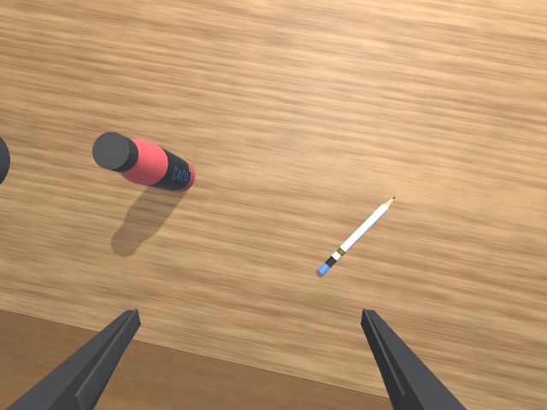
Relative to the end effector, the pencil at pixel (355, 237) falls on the right.
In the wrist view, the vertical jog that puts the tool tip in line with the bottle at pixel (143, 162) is 4.4 cm up.
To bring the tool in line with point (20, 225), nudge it left.
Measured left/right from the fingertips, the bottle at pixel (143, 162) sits 10.2 cm to the left.
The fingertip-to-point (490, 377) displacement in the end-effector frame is 27.2 cm to the right, 21.7 cm down and 13.1 cm forward.
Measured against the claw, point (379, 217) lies right.
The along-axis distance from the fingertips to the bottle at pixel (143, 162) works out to 13.2 cm.
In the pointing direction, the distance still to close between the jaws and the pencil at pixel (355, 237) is 19.3 cm.
